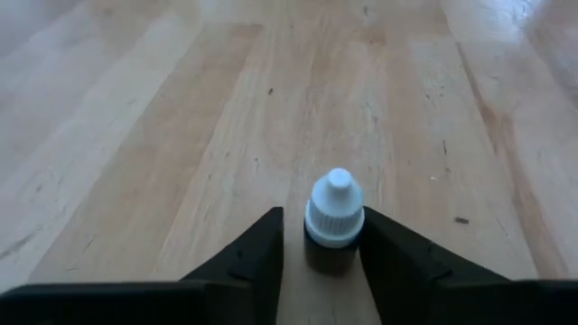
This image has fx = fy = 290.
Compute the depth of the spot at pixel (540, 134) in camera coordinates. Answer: Approx. 0.14 metres.
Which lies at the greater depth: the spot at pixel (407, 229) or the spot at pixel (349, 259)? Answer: The spot at pixel (349, 259).
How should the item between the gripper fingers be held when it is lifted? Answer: Gently and upright
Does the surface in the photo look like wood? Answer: Yes, it has a light wood look with visible grain.
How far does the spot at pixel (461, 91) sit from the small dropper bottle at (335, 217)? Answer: Approx. 0.13 metres.
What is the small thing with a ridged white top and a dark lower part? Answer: A small bottle
